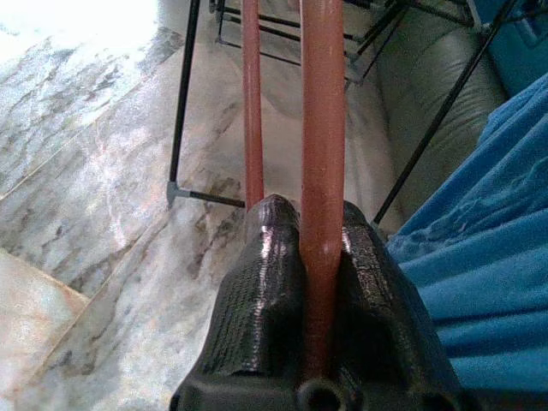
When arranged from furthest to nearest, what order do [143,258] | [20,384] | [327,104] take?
[143,258]
[20,384]
[327,104]

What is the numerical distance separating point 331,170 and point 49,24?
4.213ft

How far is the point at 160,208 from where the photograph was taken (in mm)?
838

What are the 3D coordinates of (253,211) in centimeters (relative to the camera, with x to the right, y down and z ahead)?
(-0.5, 0.2, 8.4)

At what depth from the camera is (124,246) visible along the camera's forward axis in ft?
2.54

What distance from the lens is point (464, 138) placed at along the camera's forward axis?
76.6 centimetres

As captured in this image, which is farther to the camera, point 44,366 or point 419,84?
point 419,84

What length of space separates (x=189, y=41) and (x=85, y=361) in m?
0.63

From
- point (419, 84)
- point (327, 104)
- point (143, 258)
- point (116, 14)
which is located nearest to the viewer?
point (327, 104)

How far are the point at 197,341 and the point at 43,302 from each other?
311mm

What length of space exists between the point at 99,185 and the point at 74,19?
1.978ft

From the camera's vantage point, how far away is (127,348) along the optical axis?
0.68m

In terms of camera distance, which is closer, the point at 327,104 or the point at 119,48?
the point at 327,104

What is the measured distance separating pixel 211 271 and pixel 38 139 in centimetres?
53.0

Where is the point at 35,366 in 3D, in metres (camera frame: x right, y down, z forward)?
(-0.434, 0.299, 0.633)

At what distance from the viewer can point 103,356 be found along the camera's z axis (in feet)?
2.18

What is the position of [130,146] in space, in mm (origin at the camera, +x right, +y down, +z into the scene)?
(-372, -144, 898)

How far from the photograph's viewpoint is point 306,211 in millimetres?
63

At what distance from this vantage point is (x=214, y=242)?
835mm

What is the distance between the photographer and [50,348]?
2.134 ft

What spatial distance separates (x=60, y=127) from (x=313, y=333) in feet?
3.28

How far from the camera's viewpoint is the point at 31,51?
96.0 cm

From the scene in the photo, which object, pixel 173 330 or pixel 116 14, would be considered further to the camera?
pixel 116 14
